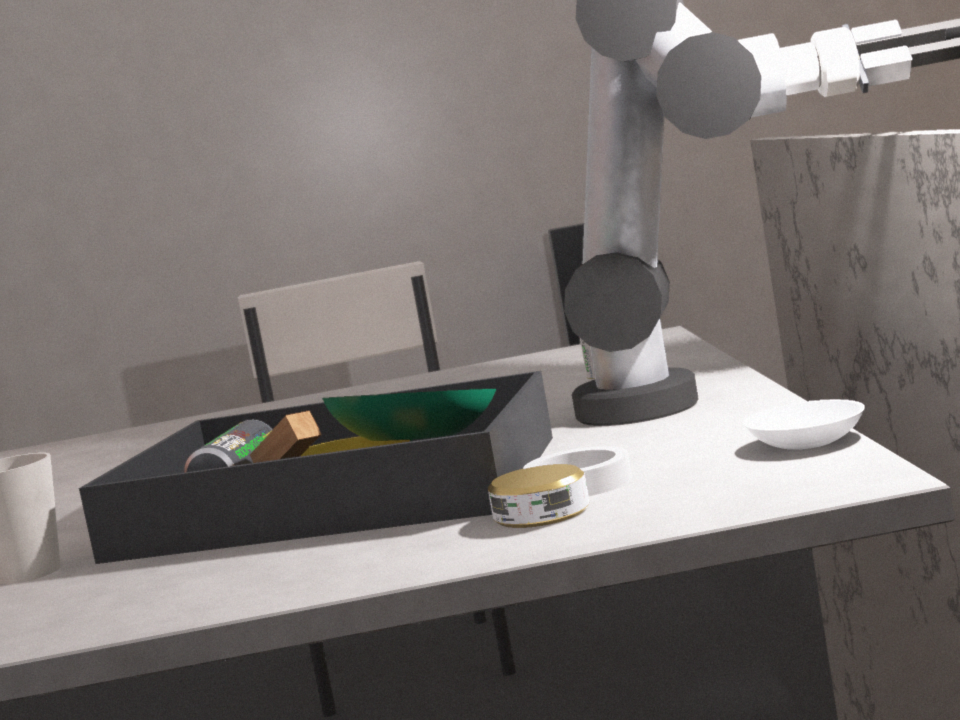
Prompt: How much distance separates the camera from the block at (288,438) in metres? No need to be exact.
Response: Around 1.5m

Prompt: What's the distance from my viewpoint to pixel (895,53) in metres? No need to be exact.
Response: Around 1.6m

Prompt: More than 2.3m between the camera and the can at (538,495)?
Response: No

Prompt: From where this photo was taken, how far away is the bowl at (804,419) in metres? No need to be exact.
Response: Around 1.5m

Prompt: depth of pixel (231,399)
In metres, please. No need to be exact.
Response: Around 4.6m

